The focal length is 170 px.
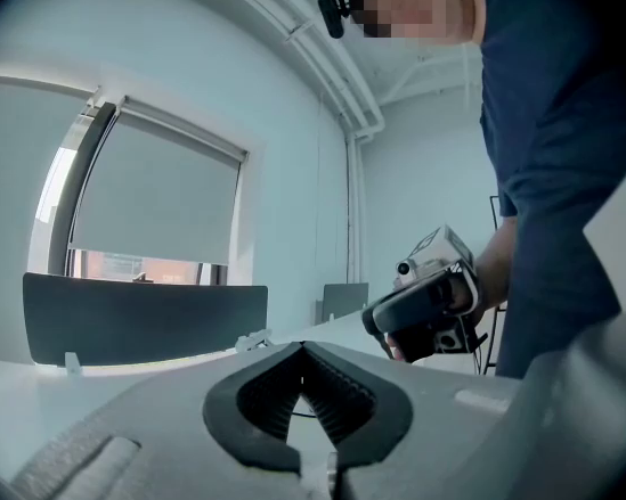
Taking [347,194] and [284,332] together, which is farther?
[347,194]

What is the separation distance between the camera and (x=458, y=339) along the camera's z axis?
0.479 feet

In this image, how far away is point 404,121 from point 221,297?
2.73 m

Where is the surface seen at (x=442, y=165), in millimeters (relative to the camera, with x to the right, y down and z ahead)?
(1424, -936, 1551)

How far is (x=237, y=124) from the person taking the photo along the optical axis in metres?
0.76

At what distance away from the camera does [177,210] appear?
656 mm

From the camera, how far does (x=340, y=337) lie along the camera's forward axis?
81.1 centimetres

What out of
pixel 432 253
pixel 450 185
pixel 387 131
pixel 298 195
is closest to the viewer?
pixel 432 253

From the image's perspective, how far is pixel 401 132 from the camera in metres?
1.83

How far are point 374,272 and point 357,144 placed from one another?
5.279 ft

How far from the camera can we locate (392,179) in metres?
1.82

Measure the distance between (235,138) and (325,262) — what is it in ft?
3.36

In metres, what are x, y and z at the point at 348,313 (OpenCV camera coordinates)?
(0.280, 0.501, 1.289)

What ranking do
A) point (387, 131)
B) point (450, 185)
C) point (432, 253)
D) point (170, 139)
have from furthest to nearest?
point (387, 131) → point (450, 185) → point (170, 139) → point (432, 253)

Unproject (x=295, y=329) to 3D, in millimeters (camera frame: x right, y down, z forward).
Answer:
(-101, 480, 969)

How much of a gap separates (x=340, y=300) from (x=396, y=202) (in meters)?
1.28

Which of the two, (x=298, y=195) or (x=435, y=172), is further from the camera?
(x=435, y=172)

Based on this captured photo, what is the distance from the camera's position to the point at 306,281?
108.7cm

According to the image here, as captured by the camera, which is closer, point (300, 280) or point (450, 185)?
point (300, 280)

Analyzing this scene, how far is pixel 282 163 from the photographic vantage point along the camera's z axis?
0.99 m

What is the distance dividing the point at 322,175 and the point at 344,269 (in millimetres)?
853

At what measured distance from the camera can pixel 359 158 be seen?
1982 mm

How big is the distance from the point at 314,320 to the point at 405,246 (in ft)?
3.91
